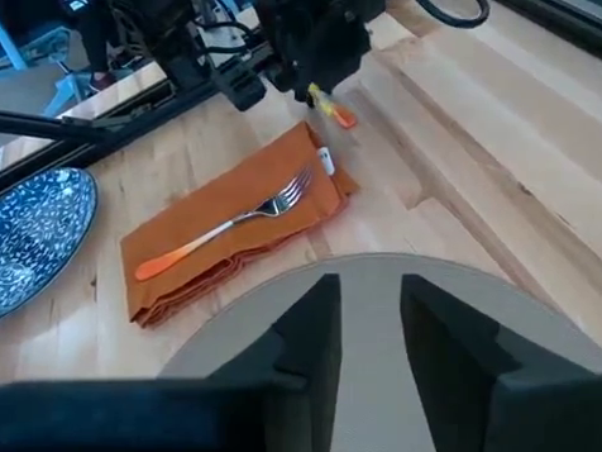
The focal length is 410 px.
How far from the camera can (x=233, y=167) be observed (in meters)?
0.47

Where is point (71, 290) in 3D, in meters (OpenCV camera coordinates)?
(-0.239, 0.068, 0.452)

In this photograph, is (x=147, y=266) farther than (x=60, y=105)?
No

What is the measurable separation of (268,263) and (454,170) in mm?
183

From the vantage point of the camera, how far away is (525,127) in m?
0.35

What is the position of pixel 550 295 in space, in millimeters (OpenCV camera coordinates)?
(167, 47, 262)

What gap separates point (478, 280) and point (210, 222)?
0.25 metres

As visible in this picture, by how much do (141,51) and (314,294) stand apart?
514 millimetres

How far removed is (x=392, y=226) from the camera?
0.34 m

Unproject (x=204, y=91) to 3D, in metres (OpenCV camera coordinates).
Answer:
(-0.127, -0.178, 0.560)

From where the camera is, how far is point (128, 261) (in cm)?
42.1

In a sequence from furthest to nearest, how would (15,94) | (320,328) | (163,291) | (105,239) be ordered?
(15,94), (105,239), (163,291), (320,328)

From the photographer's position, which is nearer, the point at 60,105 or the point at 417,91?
the point at 417,91

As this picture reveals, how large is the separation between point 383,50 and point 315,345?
49.1 cm

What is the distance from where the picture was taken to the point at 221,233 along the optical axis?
392 millimetres

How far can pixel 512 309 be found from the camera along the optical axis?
0.874 ft

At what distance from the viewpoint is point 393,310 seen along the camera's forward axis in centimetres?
29.9

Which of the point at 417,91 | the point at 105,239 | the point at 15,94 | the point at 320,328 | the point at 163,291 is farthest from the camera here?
the point at 15,94

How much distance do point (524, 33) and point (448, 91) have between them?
0.11 metres

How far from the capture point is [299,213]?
0.37 meters

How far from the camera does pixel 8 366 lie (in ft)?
1.39

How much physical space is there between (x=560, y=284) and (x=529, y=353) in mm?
245

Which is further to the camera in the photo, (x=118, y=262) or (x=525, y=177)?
(x=118, y=262)
